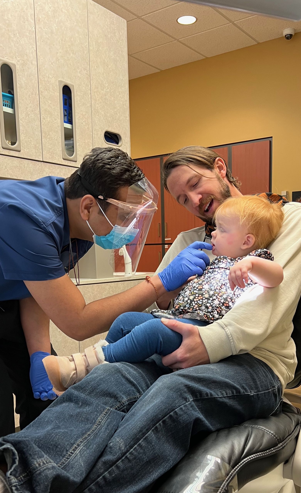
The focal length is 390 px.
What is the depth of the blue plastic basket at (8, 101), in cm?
227.3
